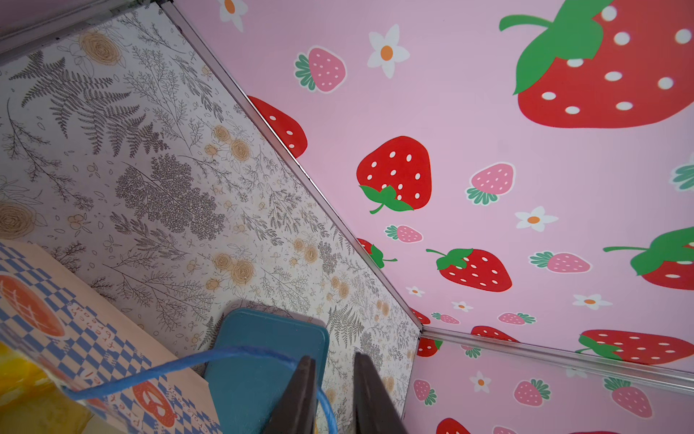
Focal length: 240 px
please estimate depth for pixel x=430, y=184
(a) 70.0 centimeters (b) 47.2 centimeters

(b)

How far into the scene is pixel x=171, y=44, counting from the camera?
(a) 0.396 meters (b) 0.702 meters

(a)

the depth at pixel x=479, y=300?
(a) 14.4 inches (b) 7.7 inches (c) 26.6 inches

(c)

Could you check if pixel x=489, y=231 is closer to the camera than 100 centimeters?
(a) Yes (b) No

(a)

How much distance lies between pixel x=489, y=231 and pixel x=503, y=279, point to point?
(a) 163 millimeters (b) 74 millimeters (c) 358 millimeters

(a)

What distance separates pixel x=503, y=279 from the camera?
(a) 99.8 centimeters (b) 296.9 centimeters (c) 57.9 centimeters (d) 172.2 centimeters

(c)

